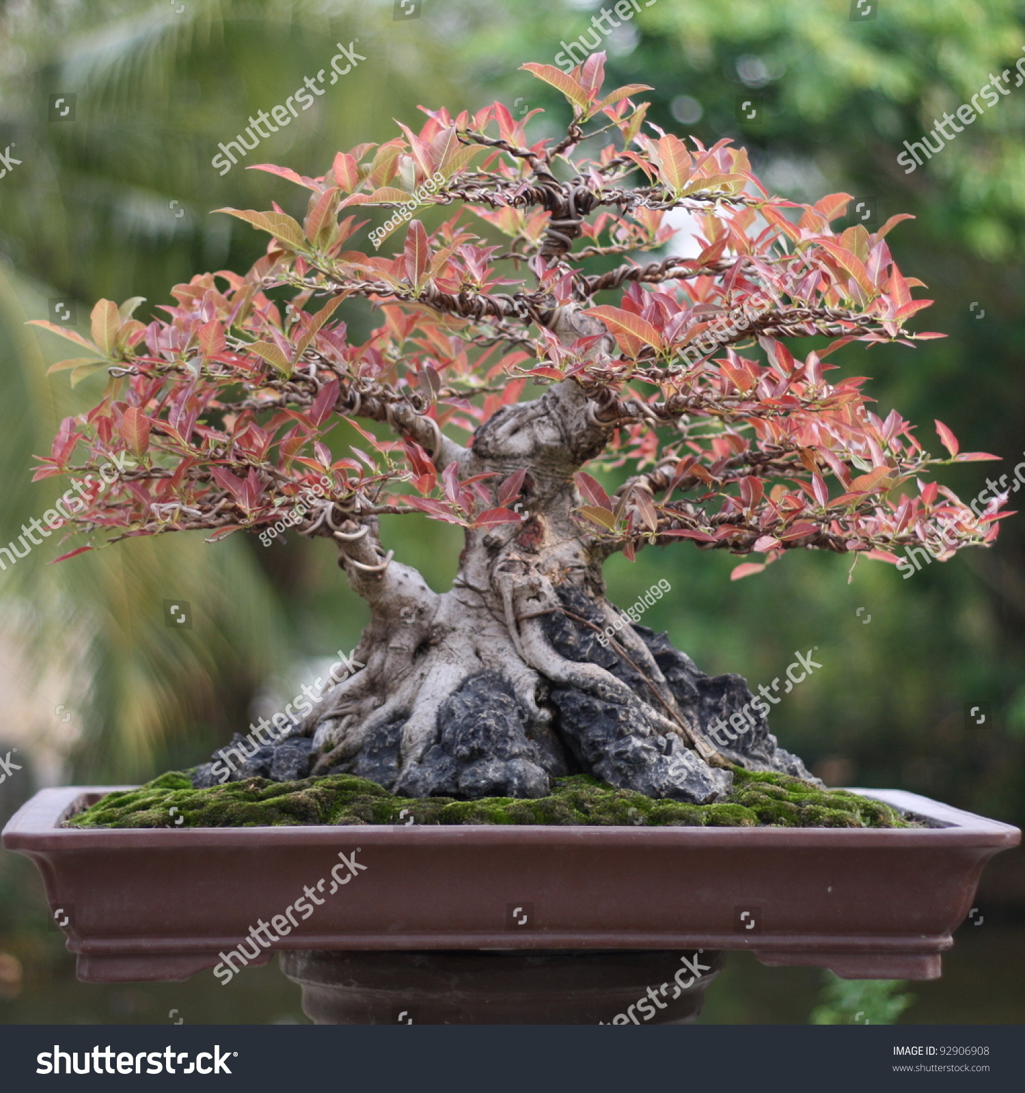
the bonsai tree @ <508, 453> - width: 0.550 m.
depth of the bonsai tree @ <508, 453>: 0.994 m.
